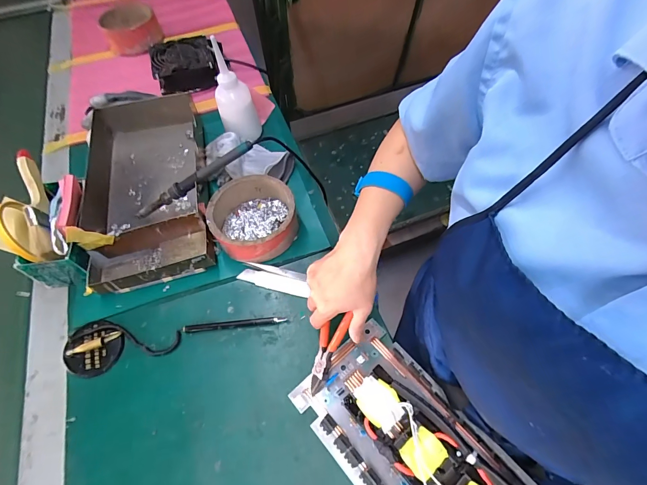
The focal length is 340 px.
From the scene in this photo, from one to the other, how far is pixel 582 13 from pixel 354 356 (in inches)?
14.36

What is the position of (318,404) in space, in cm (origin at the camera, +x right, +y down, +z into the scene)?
(-0.6, 18.7, 39.0)

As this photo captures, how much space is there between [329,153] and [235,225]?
93.1 centimetres

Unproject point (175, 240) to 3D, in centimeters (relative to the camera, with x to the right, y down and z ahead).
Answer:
(-20.7, -0.2, 47.3)

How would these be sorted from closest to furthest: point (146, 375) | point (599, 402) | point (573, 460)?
point (599, 402) < point (573, 460) < point (146, 375)

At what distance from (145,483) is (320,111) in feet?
4.04

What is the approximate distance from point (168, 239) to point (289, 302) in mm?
192

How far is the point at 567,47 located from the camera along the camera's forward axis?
188 millimetres

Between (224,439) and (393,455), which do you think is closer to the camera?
(393,455)

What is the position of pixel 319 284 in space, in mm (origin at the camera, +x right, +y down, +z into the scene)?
(-4, 46, 367)

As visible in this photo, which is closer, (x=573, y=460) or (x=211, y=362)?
(x=573, y=460)

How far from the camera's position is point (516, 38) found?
0.20m

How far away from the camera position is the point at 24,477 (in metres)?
0.36

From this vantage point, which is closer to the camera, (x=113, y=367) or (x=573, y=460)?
(x=573, y=460)

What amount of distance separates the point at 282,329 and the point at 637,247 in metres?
0.36

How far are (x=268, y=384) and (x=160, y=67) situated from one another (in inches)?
24.61

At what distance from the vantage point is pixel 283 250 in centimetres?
49.0

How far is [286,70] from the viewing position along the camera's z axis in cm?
107.8

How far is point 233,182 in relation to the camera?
1.635 ft

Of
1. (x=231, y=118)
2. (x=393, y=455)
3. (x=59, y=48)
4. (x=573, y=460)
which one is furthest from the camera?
(x=59, y=48)

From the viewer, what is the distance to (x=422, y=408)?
340 mm

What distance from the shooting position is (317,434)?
0.38m

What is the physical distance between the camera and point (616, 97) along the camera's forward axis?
16.6 centimetres
